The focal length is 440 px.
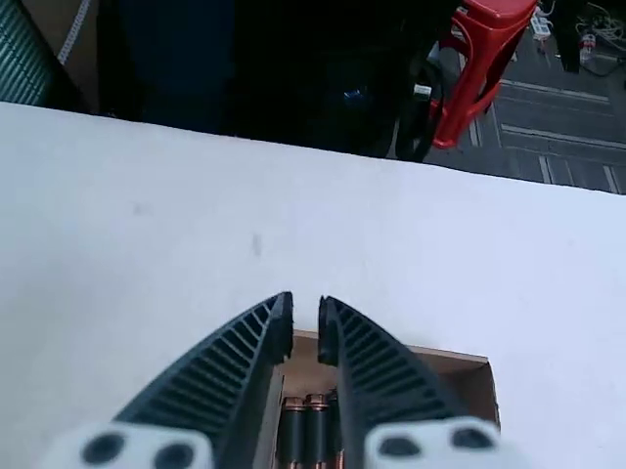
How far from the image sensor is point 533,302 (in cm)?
40.2

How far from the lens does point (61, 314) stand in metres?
0.349

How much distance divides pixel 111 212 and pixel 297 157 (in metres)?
0.180

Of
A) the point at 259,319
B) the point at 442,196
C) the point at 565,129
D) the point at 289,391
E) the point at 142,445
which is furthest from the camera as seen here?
the point at 565,129

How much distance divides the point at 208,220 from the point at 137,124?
0.133 meters

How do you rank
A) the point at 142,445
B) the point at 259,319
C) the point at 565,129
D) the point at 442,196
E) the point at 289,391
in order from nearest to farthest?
the point at 142,445 < the point at 259,319 < the point at 289,391 < the point at 442,196 < the point at 565,129

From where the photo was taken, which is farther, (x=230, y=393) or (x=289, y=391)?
(x=289, y=391)

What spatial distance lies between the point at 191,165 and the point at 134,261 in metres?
0.108

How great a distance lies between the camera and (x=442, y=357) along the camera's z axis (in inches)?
12.82

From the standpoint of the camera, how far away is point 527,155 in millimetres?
1405

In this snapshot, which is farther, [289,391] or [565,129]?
[565,129]

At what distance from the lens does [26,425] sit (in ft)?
1.026

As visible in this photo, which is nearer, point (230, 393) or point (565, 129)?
point (230, 393)

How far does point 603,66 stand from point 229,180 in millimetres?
1740

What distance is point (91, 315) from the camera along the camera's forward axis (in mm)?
352

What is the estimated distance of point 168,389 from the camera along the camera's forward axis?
0.091m

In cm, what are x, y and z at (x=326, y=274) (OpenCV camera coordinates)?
(0.4, 3.5, 38.6)

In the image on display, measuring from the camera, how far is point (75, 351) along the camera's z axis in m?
0.338

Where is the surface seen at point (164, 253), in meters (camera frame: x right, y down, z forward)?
(-0.136, 0.016, 0.382)

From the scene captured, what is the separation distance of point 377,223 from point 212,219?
15.3 centimetres

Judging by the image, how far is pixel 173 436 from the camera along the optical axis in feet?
0.244

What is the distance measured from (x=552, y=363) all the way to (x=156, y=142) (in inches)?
16.42

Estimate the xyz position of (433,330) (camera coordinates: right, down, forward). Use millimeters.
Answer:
(95, 82, 377)
